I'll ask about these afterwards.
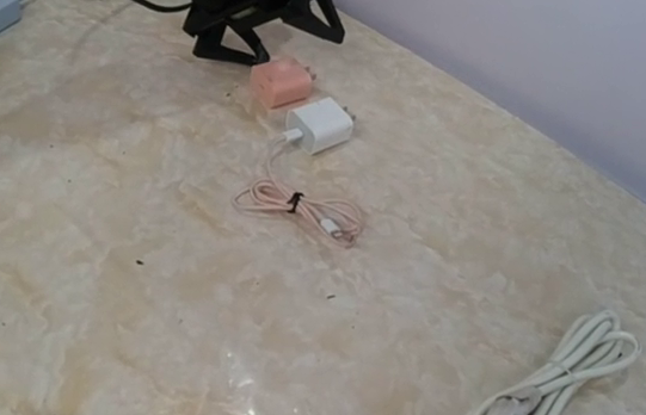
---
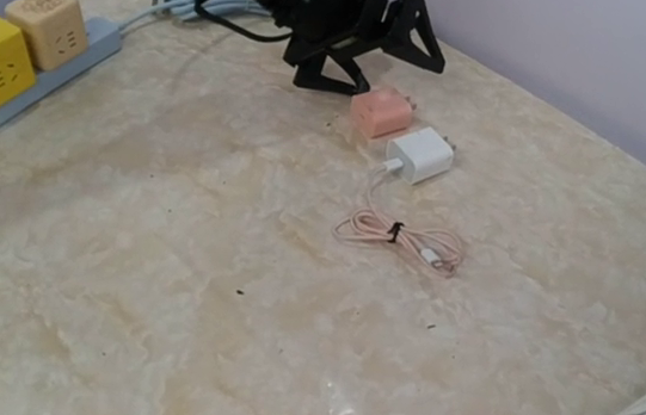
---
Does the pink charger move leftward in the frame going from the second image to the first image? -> yes
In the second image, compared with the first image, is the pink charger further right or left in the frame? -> right
